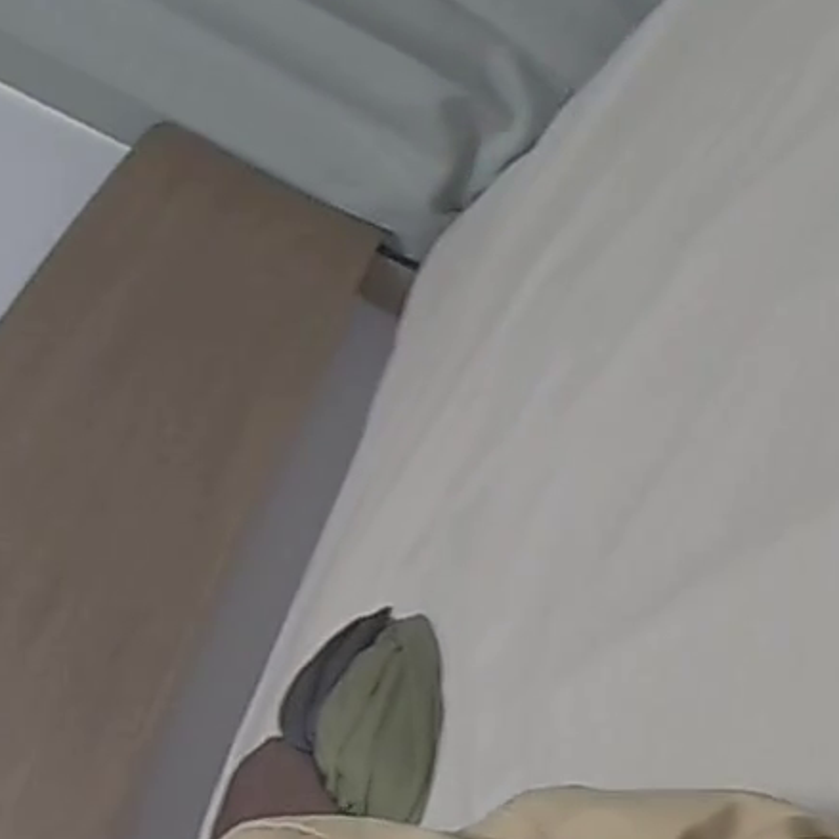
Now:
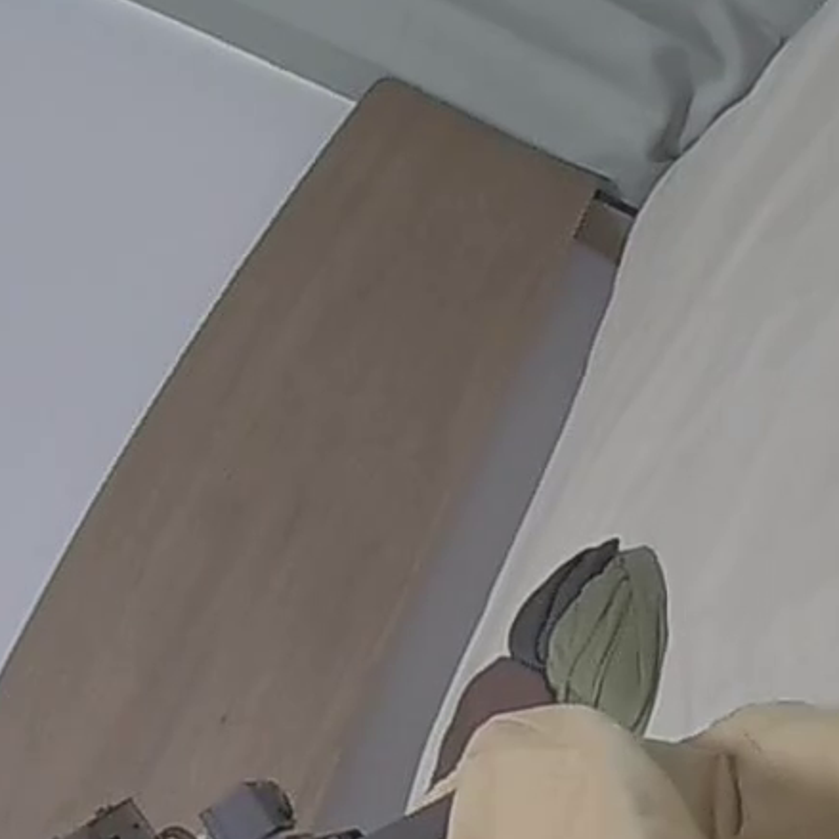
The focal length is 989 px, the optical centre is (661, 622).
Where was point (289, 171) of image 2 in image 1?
[55, 219]
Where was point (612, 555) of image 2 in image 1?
[384, 625]
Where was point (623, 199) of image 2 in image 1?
[406, 253]
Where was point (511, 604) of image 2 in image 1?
[282, 679]
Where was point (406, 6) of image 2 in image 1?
[185, 48]
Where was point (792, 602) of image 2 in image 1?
[573, 672]
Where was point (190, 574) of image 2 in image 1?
out of view
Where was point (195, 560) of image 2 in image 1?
out of view
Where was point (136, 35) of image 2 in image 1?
out of view
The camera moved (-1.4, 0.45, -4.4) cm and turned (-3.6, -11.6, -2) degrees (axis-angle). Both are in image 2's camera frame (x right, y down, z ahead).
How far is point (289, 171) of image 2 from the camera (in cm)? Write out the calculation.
In image 1: (55, 219)
Lens distortion: too large to triangulate
Depth ≈ 137.2 cm
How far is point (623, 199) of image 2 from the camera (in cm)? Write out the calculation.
In image 1: (406, 253)
Lens distortion: too large to triangulate
Depth ≈ 148.8 cm
